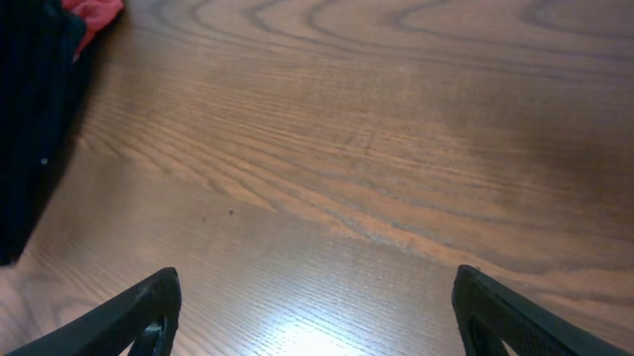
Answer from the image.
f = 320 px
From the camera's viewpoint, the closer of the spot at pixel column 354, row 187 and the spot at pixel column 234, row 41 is the spot at pixel column 354, row 187.
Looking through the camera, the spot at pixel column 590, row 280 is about 9.5 inches away.
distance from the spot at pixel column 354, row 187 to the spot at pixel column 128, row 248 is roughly 11.9 inches
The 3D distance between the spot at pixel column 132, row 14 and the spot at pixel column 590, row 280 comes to 27.2 inches.
